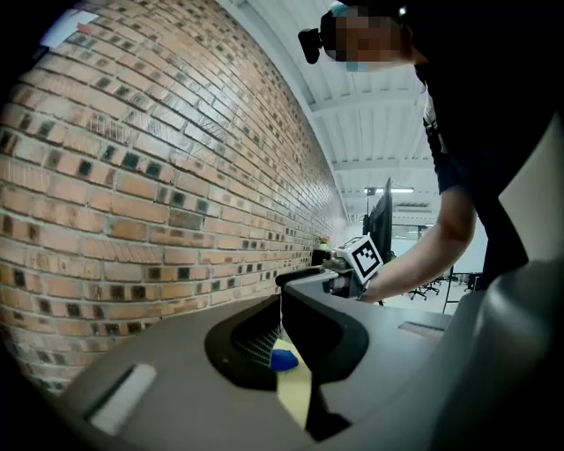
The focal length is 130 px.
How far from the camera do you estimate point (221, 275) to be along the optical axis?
1.701 feet

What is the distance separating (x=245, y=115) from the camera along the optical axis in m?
0.574

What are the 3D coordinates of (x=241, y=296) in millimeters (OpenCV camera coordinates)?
(-210, 376, 612)

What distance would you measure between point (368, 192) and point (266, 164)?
57.15 inches

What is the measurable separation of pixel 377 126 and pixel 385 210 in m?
1.768

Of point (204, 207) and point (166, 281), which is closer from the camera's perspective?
point (166, 281)

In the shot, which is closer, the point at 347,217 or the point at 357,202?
the point at 357,202

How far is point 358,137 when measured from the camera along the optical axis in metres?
2.010

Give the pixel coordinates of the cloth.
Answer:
(284, 359)

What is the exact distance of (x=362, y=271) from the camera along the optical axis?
20.4 centimetres

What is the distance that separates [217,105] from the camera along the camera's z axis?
1.410 feet

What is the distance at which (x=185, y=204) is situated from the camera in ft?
1.276

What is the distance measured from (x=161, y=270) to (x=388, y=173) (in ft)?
13.551

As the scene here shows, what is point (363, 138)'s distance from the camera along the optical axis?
1.990 metres

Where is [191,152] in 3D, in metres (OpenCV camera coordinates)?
(-0.320, -0.247, 0.385)

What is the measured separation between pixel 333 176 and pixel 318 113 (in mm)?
1387

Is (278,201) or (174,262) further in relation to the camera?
(278,201)

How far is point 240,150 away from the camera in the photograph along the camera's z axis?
57.3cm
